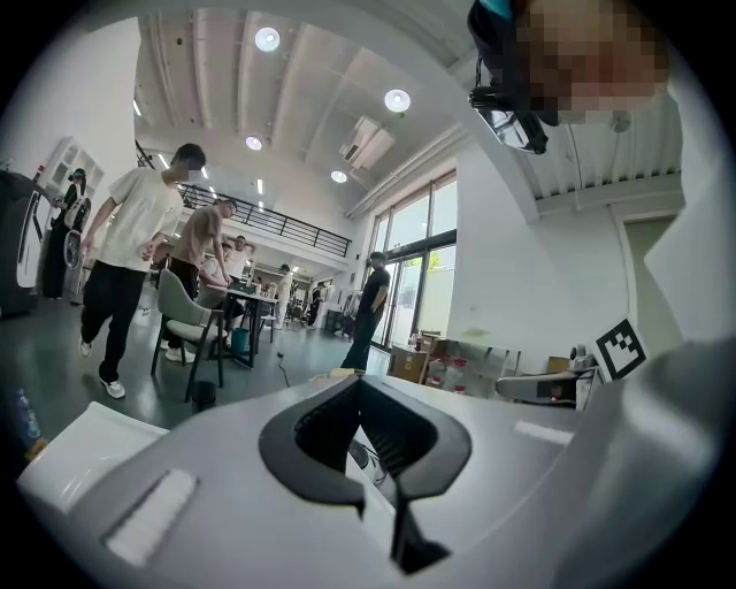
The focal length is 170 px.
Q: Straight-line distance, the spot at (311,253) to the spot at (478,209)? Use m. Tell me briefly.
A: About 5.34 meters.
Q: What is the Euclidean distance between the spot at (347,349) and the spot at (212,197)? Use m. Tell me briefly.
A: Best guess: 7.24 meters.
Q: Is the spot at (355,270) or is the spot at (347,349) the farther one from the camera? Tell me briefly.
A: It would be the spot at (355,270).
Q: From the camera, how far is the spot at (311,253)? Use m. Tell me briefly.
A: 6.15 meters from the camera.
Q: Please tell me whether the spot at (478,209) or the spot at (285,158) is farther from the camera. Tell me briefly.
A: The spot at (285,158) is deeper.
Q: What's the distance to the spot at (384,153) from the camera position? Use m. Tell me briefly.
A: It's 4.39 meters away.
